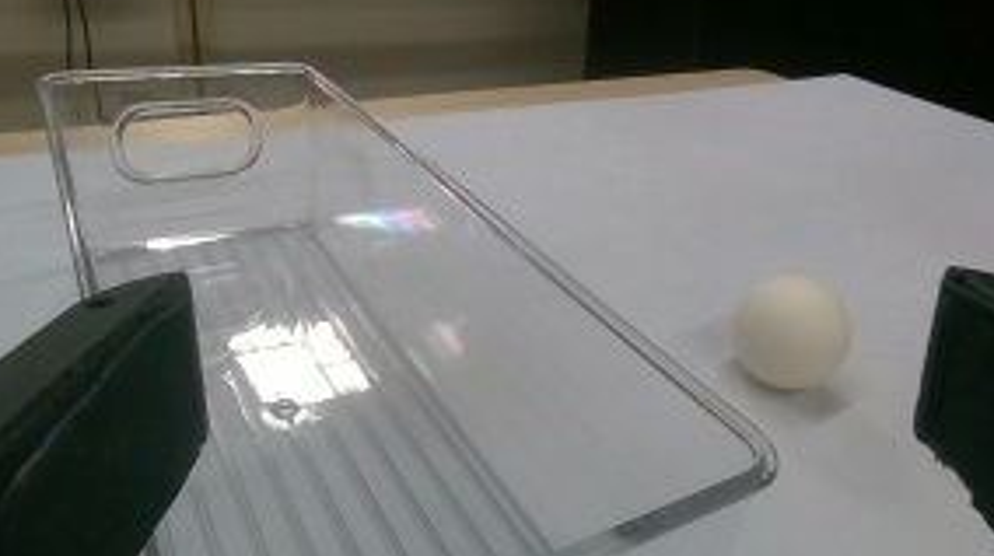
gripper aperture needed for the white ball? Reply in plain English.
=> I'd say 1.5 inches.
